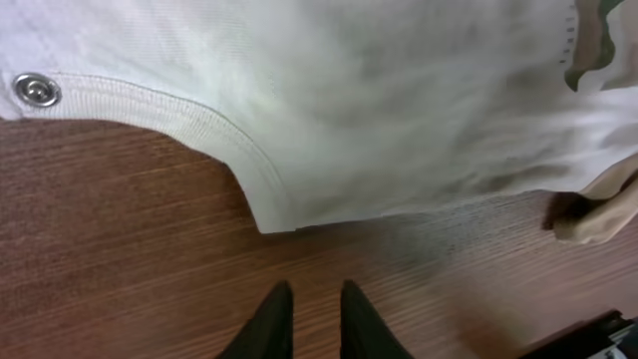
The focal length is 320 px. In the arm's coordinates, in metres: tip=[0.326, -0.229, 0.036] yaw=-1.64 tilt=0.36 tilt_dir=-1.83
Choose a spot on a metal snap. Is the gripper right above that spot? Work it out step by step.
Metal snap: pixel (36, 89)
Going straight down, the gripper lands at: (278, 207)
Gap right in the image ≈ -0.064 m
Gap up in the image ≈ 0.055 m
Image right, in the arm's axes = (cos(yaw), sin(yaw)) = (cos(-1.64), sin(-1.64)) = (-0.069, -0.998)
Image up, in the arm's axes = (-sin(yaw), cos(yaw)) = (0.998, -0.069)
Move = gap right × image right + gap up × image up = -0.064 × (-0.069, -0.998) + 0.055 × (0.998, -0.069) = (0.059, 0.060) m
New position = tip + move = (0.326, -0.229) + (0.059, 0.060) = (0.385, -0.169) m
Length of the move = √(0.059² + 0.060²) = 0.084 m
Lined up (within 0.02 m)? 0.084 ≥ 0.02, so no
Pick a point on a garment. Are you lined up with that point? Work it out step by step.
Garment: pixel (380, 108)
Going straight down, the gripper lands at: (278, 207)
Gap right in the image ≈ 0.042 m
Gap up in the image ≈ 0.038 m
Image right, in the arm's axes = (cos(yaw), sin(yaw)) = (cos(-1.64), sin(-1.64)) = (-0.069, -0.998)
Image up, in the arm's axes = (-sin(yaw), cos(yaw)) = (0.998, -0.069)
Move = gap right × image right + gap up × image up = 0.042 × (-0.069, -0.998) + 0.038 × (0.998, -0.069) = (0.035, -0.045) m
New position = tip + move = (0.326, -0.229) + (0.035, -0.045) = (0.361, -0.274) m
Length of the move = √(0.035² + (-0.045)²) = 0.057 m
Lined up (within 0.02 m)? 0.057 ≥ 0.02, so no
